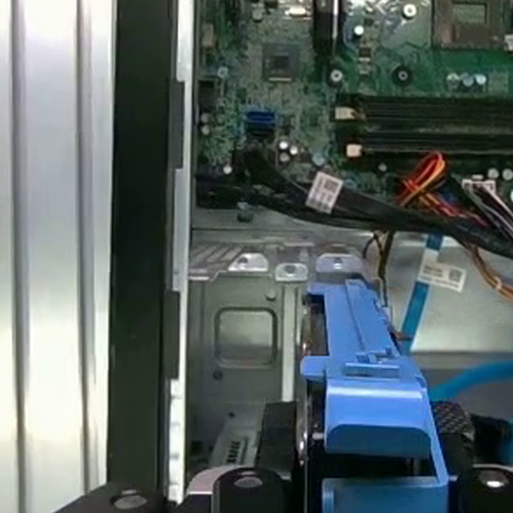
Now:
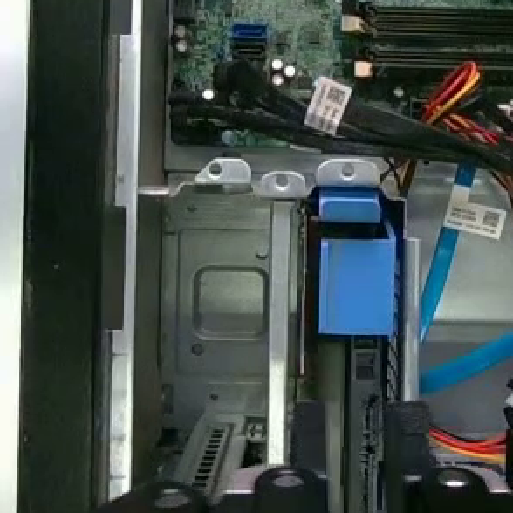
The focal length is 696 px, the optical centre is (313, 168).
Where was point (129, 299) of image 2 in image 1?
[182, 357]
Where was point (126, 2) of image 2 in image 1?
[179, 145]
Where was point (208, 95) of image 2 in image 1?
[227, 169]
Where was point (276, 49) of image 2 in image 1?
[283, 131]
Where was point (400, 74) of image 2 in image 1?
[384, 153]
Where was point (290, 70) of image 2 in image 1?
[294, 149]
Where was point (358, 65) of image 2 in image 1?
[349, 147]
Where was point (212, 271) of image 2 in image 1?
[229, 311]
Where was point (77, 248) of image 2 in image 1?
[147, 323]
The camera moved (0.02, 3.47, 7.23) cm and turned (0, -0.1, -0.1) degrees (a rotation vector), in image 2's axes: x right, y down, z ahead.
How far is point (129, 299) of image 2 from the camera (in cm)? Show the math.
Match in image 1: (182, 357)
Lens distortion: small
Corrected for the turn = (182, 357) rotated by (0, 0.1, 0.1) degrees = (183, 357)
Shift in y = 357 - 299 = 58 px
Pixels from centre = 357 - 168 = 189 px
Depth = (focal length * move down - pixels from centre * move ahead) / shift = (696 * 3.47 - 189 * 7.23) / 58 = (2415.12 - 1366.47) / 58 = 1048.65 / 58 = 18.1 cm
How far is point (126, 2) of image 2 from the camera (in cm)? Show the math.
Match in image 1: (179, 145)
Lens distortion: small
Corrected for the turn = (179, 145) rotated by (0, 0.1, 0.1) degrees = (180, 145)
Shift in y = 145 - 2 = 143 px
Pixels from centre = 145 - 168 = -23 px
Depth = (focal length * move down - pixels from centre * move ahead) / shift = (696 * 3.47 - (-23) * 7.23) / 143 = (2415.12 - (-166.29)) / 143 = 2581.41 / 143 = 18.1 cm
